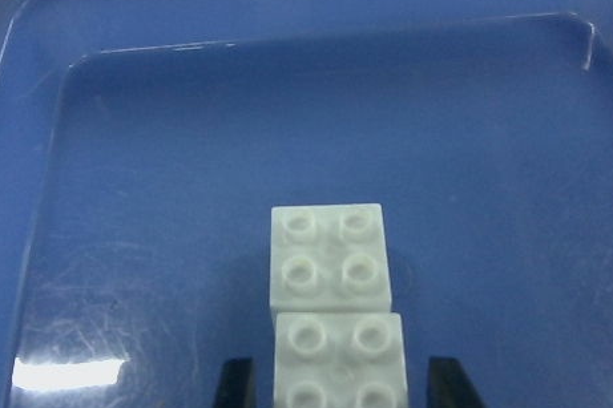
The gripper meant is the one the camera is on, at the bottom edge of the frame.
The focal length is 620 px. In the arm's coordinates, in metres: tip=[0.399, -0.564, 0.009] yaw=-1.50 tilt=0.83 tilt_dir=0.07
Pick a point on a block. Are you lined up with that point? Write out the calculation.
Block: pixel (341, 383)
Going straight down, the gripper lands at: (340, 393)
Offset right in the picture: about 0.000 m
Offset up in the picture: about -0.003 m
Picture right, in the arm's axes = (cos(yaw), sin(yaw)) = (cos(-1.50), sin(-1.50)) = (0.071, -0.997)
Picture up, in the arm's axes = (-sin(yaw), cos(yaw)) = (0.997, 0.071)
Move = offset right * picture right + offset up * picture up = 0.000 * (0.071, -0.997) + (-0.003) * (0.997, 0.071) = (-0.003, 0.000) m
New position = tip + move = (0.399, -0.564) + (-0.003, 0.000) = (0.396, -0.564) m
Distance to move = sqrt((-0.003)^2 + 0.000^2) = 0.003 m
Lined up (within 0.02 m)? 0.003 < 0.02, so yes
